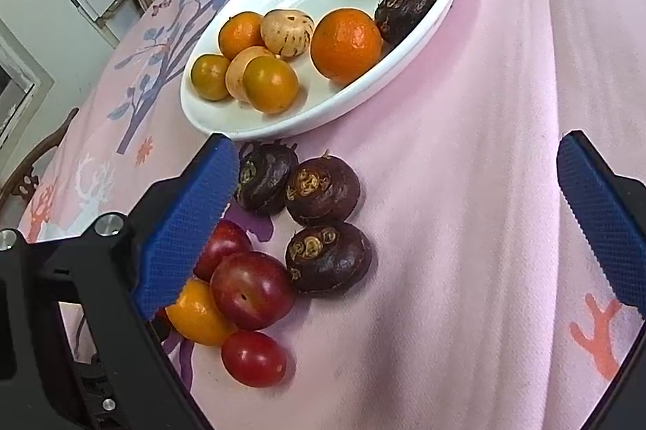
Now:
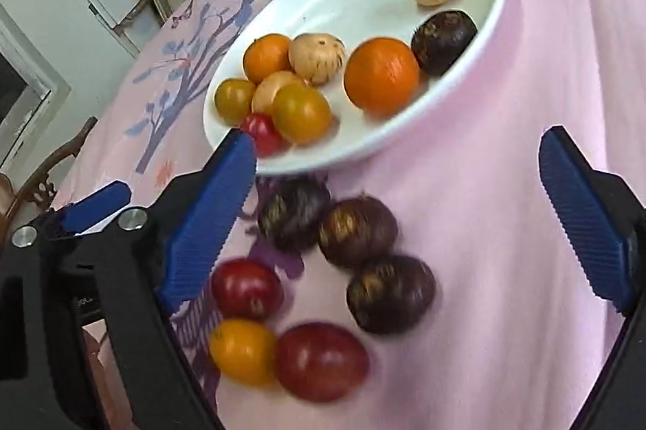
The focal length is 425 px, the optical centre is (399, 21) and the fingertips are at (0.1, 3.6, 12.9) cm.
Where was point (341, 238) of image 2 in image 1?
[305, 196]
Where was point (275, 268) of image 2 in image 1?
[246, 232]
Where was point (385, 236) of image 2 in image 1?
[347, 193]
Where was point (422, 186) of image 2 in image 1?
[383, 146]
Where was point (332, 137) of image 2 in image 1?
[300, 105]
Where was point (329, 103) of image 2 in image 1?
[297, 75]
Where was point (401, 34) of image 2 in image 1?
[364, 6]
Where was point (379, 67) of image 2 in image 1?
[342, 35]
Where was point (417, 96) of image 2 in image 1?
[378, 62]
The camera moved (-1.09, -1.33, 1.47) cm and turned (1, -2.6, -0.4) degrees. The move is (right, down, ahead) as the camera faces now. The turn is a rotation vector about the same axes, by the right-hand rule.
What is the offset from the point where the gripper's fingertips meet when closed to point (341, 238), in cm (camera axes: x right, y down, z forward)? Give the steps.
Match in image 1: (305, 196)
Lens distortion: too large to triangulate
Depth ≈ 18.2 cm
Right of the camera ≈ -2.8 cm
Down from the camera ≈ 10.4 cm
Offset = (right, down, depth) − fingertips = (-2.8, 10.4, 18.2) − (0.1, 3.6, 12.9) = (-2.9, 6.8, 5.3) cm
Between the fingers? no
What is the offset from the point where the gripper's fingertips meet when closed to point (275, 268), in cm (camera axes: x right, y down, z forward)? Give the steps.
Match in image 1: (246, 232)
Lens distortion: too large to triangulate
Depth ≈ 20.5 cm
Right of the camera ≈ -7.1 cm
Down from the camera ≈ 14.2 cm
Offset = (right, down, depth) − fingertips = (-7.1, 14.2, 20.5) − (0.1, 3.6, 12.9) = (-7.2, 10.6, 7.6) cm
Between the fingers? no
